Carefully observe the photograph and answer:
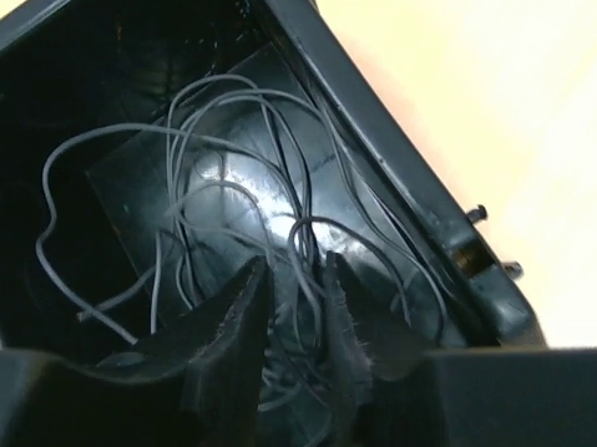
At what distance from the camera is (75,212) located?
0.18 meters

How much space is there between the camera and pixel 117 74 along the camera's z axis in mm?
164

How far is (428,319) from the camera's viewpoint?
16.7cm

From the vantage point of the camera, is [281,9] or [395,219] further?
[395,219]

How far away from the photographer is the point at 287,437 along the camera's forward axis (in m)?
0.17

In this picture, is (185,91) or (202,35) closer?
(202,35)

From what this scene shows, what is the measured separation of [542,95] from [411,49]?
5.2cm

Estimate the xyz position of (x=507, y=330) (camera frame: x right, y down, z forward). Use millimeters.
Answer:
(42, 21, 97)

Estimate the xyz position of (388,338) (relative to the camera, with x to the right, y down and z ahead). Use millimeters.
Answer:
(15, 19, 84)

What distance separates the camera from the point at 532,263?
17.2 centimetres

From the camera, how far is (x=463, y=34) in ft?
0.61

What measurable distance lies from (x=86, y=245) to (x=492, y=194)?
0.483 ft

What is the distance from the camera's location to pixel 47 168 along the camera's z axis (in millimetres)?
176

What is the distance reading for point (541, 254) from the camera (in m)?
0.17

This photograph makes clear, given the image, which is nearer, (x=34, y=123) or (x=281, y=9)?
(x=281, y=9)

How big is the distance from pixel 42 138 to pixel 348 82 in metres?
0.12

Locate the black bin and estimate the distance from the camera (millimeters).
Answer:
(62, 36), 139 millimeters

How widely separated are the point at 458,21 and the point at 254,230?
0.371 feet
